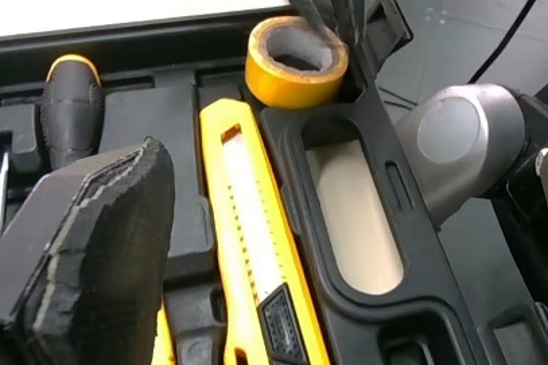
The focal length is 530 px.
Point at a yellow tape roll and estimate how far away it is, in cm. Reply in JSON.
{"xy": [279, 41], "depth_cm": 24.7}
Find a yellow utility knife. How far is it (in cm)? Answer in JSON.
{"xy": [276, 357], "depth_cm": 18.6}
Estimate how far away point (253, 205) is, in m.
0.213
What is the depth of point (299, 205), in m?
0.219
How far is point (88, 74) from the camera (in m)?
0.241
